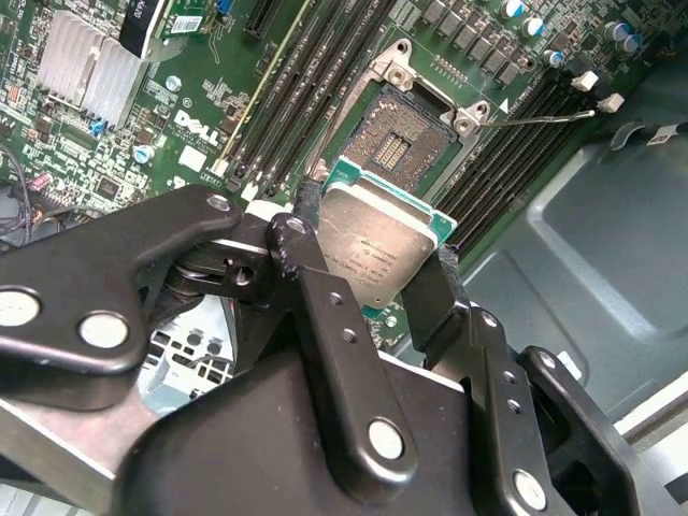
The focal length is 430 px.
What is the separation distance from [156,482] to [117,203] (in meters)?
0.249

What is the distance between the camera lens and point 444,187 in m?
0.259

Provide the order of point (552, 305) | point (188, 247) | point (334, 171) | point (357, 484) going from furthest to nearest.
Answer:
point (552, 305), point (334, 171), point (188, 247), point (357, 484)

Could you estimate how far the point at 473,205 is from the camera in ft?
0.866

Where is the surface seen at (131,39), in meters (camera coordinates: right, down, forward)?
(-0.080, -0.082, 0.159)

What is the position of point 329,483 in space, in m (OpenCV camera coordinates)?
(-0.002, 0.032, 0.060)

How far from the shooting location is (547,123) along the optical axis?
0.240m

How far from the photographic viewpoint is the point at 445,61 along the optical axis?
22.4 centimetres

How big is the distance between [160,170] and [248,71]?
0.080m

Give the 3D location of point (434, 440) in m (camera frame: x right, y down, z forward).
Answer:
(0.017, 0.033, 0.076)

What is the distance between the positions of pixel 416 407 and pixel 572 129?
0.224m

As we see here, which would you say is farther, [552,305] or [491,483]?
[552,305]

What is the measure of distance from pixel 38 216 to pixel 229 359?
0.158m

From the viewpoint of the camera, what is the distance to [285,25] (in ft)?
0.707

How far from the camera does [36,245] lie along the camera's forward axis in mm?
69

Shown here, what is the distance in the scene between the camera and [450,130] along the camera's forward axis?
0.239m

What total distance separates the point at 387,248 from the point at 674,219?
0.131m

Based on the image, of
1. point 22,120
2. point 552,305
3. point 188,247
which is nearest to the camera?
point 188,247

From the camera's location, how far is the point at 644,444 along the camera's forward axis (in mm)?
144

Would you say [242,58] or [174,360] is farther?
[174,360]

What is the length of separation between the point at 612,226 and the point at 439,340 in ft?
0.458

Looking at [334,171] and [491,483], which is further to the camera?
[334,171]

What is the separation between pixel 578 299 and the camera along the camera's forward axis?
197 millimetres
